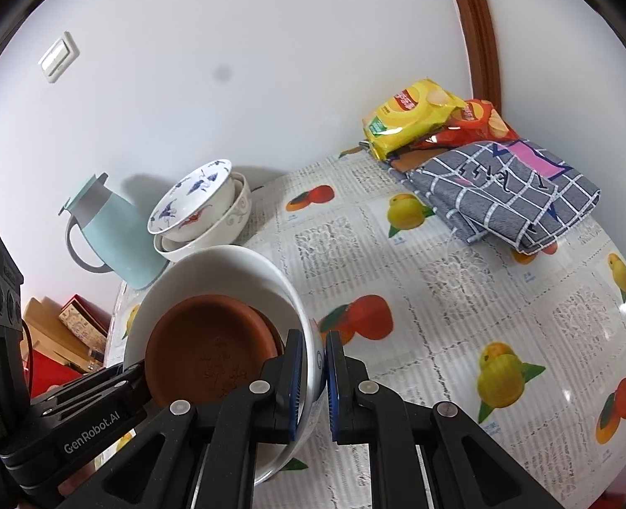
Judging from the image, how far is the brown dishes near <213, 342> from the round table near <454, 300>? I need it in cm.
Looks like 22.7 centimetres.

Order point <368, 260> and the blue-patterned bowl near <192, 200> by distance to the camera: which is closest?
Closer: point <368, 260>

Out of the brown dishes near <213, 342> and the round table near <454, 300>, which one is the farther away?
Probably the round table.

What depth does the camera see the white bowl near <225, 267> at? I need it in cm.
13.7 centimetres, roughly.

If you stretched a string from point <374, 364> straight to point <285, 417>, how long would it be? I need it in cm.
It's about 17.8 centimetres.

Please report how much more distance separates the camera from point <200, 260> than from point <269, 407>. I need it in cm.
That's about 6.6 centimetres.

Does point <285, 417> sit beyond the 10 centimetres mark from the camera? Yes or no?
No.

